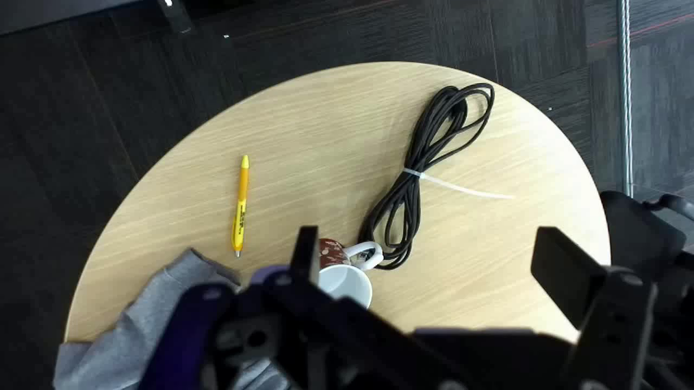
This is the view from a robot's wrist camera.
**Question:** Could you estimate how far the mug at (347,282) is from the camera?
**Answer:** 53.8 cm

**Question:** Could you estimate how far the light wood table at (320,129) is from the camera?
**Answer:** 53.2 cm

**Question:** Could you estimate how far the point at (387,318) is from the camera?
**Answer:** 66.0 cm

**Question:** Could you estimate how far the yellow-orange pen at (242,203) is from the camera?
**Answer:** 52.1 cm

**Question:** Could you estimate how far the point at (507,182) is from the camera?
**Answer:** 65.9 cm

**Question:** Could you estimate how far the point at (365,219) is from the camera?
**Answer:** 58.7 cm

